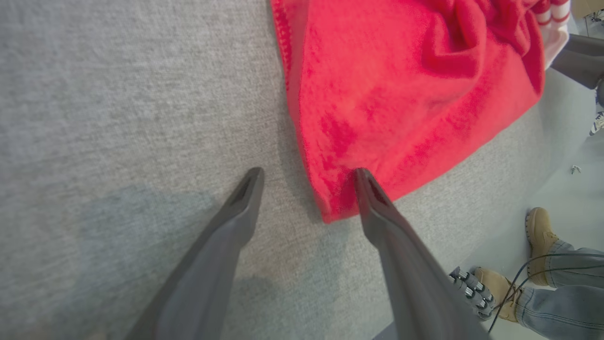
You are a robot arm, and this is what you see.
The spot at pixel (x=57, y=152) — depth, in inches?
2.3
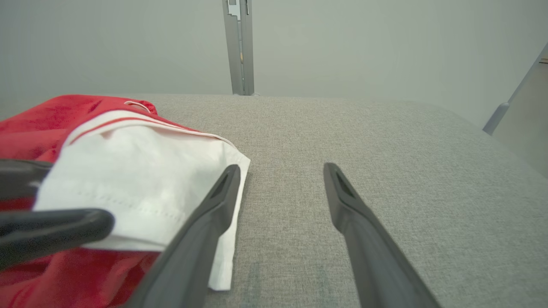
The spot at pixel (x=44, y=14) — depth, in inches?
21.0
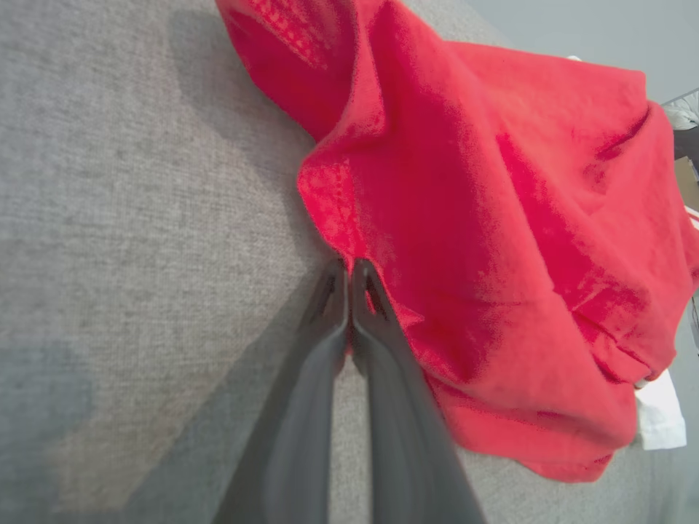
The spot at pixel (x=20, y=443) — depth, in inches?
2.4
